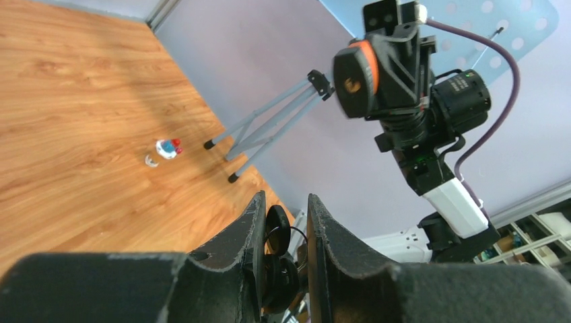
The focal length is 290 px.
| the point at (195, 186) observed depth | 0.619 meters |
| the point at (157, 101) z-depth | 0.673 meters |
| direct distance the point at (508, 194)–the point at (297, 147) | 0.576 meters |
